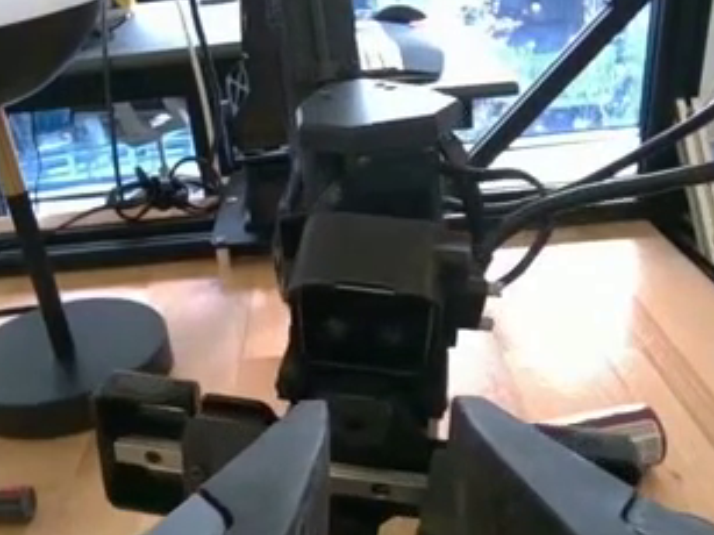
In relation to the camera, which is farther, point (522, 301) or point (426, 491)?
point (522, 301)

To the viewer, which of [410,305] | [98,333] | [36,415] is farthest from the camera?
[98,333]

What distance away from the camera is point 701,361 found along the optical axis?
1.757 ft

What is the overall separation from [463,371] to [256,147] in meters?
0.268

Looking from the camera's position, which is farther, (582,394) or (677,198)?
(677,198)

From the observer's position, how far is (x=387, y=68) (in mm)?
1058

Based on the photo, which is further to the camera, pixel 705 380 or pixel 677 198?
pixel 677 198

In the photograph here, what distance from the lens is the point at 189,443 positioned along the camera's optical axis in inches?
9.78

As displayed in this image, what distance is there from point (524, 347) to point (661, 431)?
0.153m

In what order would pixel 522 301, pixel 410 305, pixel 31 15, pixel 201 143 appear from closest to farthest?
pixel 410 305
pixel 31 15
pixel 522 301
pixel 201 143

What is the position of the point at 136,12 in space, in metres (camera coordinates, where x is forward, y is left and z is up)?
(1.265, 0.374, 0.427)

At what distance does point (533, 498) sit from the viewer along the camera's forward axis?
75mm

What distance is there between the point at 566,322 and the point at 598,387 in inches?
3.51

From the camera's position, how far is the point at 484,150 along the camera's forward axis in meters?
0.726

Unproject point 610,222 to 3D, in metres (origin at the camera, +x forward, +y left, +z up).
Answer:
(0.767, -0.248, 0.044)

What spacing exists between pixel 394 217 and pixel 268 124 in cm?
38.0

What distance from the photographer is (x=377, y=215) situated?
0.937 ft

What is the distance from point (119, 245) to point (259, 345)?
0.242m

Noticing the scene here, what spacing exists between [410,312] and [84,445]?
33.3 cm

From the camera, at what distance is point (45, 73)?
0.439 metres

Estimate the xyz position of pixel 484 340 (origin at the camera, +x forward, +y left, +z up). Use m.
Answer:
(0.577, -0.095, -0.056)

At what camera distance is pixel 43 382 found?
505 mm

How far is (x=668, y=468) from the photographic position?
17.28 inches
